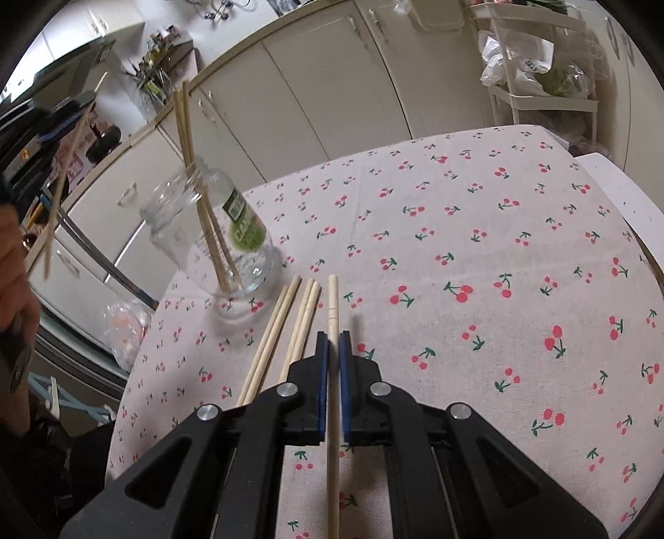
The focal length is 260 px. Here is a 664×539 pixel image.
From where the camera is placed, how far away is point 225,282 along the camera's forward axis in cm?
19.9

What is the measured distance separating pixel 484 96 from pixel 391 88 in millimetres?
343

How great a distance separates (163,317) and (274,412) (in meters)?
0.275

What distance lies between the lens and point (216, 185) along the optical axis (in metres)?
0.164

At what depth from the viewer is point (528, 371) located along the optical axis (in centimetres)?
9.4

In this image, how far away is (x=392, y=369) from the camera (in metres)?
0.131

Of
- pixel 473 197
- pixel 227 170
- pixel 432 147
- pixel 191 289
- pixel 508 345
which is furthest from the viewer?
pixel 227 170

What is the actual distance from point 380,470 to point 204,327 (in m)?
0.197

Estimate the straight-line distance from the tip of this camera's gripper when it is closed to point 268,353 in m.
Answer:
0.064

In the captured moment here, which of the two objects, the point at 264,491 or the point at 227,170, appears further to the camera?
the point at 227,170

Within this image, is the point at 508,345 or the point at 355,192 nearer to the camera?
the point at 508,345

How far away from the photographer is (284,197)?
0.993ft

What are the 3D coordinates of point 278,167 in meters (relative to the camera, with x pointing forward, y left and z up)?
(1.130, 0.270, 0.535)

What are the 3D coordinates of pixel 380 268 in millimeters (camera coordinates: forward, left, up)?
(177, -33, 7)

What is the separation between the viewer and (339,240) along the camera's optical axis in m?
0.213

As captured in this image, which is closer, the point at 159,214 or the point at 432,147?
the point at 159,214

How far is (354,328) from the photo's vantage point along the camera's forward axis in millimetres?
157

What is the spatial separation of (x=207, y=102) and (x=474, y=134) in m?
1.148

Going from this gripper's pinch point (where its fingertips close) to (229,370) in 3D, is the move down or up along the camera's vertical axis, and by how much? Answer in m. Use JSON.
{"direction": "down", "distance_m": 0.035}

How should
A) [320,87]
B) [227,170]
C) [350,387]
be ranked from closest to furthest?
[350,387] → [320,87] → [227,170]

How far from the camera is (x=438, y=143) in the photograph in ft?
0.774

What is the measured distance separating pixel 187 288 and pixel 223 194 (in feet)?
0.537

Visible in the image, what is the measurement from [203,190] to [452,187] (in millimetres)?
198

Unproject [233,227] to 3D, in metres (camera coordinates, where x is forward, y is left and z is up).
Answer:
(0.178, 0.075, 0.038)

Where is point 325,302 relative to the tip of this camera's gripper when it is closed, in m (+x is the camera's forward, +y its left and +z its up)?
(0.051, 0.007, 0.020)

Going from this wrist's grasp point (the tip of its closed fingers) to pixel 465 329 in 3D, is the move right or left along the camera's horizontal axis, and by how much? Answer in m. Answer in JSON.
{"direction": "right", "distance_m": 0.071}

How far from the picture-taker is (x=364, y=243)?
0.199 meters
